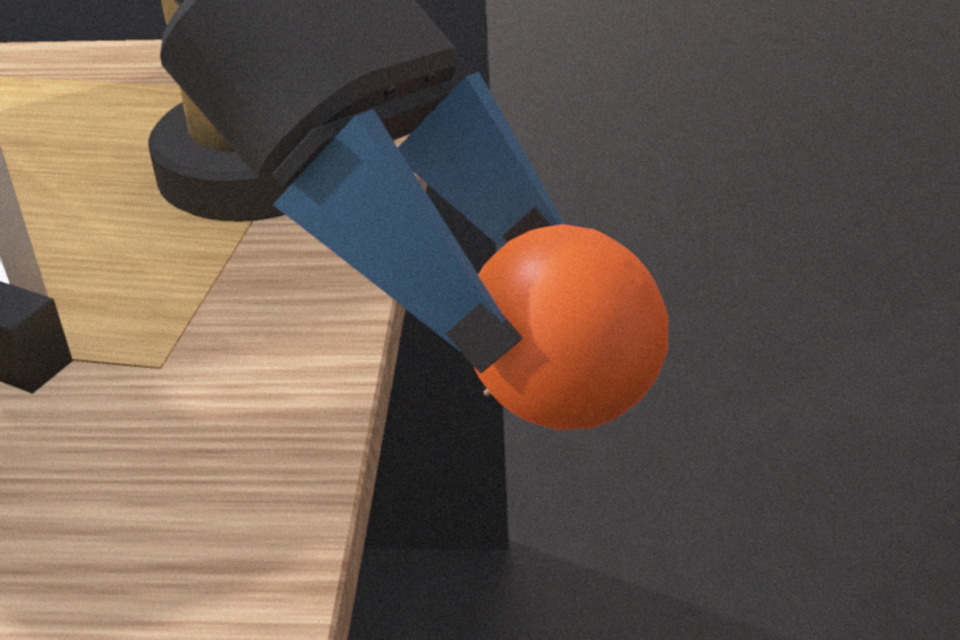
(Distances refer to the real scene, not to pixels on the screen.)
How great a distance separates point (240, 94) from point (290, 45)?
0.076 ft

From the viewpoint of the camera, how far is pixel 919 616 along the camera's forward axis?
161.8cm

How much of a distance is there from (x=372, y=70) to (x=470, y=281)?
80 mm

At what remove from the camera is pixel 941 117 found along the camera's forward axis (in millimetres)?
2695

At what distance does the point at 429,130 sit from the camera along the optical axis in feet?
1.629

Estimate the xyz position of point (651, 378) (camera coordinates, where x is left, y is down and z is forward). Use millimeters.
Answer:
(-62, 21, 441)

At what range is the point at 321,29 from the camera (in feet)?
1.356

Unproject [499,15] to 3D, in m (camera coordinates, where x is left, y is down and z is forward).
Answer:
(-0.051, -0.803, 3.239)

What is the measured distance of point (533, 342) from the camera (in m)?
0.421

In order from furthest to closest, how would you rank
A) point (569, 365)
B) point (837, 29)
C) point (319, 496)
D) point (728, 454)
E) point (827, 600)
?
point (837, 29), point (728, 454), point (827, 600), point (319, 496), point (569, 365)

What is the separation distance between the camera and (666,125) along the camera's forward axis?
2.720 m

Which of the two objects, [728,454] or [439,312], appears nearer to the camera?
[439,312]

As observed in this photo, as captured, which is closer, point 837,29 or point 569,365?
point 569,365

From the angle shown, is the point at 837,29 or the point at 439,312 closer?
the point at 439,312

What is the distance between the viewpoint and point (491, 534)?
67.85 inches

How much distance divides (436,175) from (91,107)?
1.504 ft

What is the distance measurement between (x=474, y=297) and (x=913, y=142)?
7.913 ft

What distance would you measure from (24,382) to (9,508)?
8.1cm

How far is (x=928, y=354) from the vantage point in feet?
6.720

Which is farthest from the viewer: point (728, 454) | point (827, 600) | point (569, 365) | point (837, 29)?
point (837, 29)

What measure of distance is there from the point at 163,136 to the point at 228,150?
0.050m

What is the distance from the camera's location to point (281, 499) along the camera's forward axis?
552 mm

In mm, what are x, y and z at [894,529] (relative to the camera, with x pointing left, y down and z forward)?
(-588, 297, 1742)
